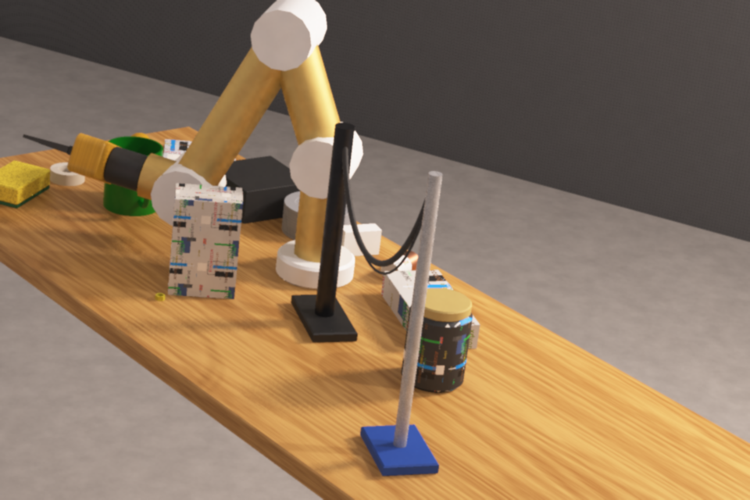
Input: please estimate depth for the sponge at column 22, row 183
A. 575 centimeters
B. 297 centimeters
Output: B
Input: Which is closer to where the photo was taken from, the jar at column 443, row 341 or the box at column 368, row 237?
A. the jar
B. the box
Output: A
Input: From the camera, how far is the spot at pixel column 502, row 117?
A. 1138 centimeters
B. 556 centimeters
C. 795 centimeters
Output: B
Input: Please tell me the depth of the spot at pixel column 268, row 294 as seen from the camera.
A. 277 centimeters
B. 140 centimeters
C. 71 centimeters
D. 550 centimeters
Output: A
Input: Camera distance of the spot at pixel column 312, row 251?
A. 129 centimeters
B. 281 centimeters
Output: B
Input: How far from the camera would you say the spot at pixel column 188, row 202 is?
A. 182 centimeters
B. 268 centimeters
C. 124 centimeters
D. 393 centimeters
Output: B
